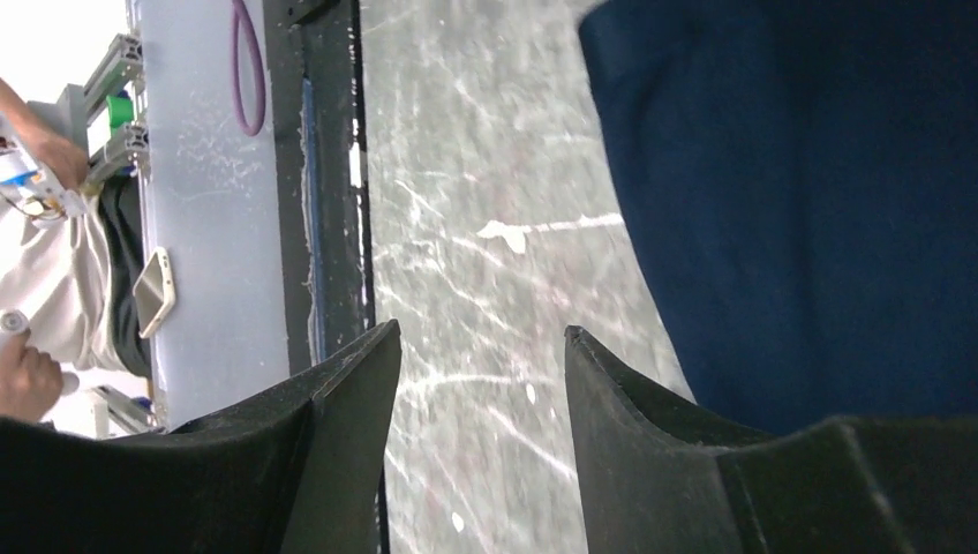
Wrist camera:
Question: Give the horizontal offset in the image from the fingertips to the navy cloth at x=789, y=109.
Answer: Best guess: 10.0cm to the right.

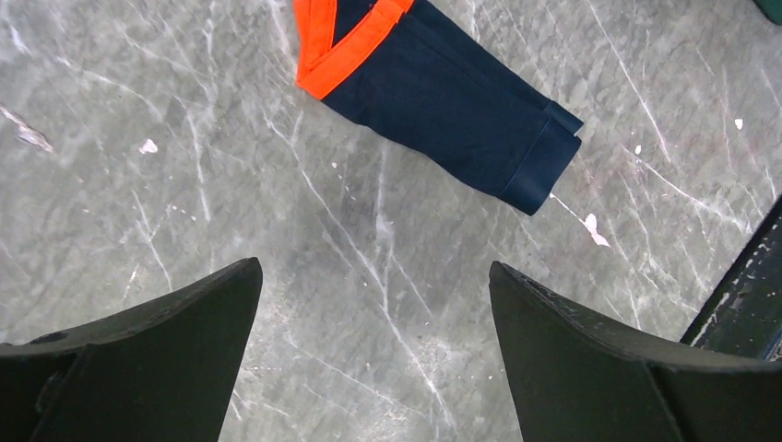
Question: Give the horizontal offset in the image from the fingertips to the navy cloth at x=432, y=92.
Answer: Best guess: 3.7cm to the right.

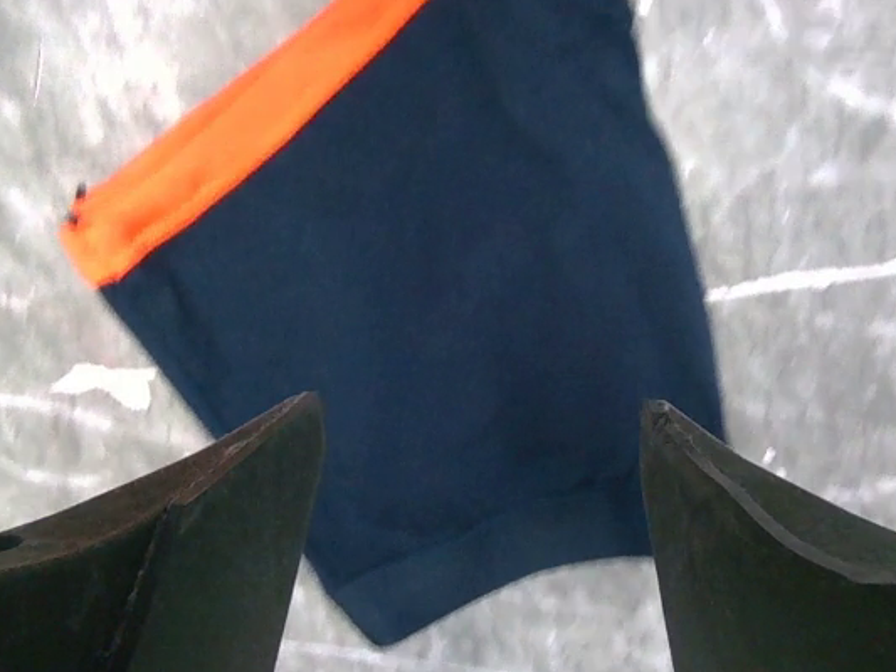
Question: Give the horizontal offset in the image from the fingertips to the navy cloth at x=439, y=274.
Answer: Best guess: 1.6cm to the left.

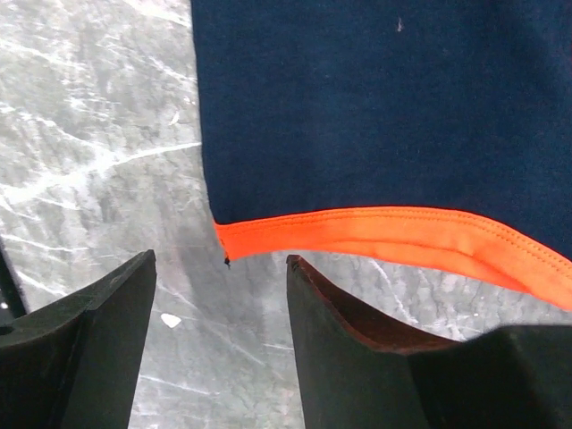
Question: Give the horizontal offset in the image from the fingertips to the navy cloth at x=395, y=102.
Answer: Best guess: 6.2cm to the right.

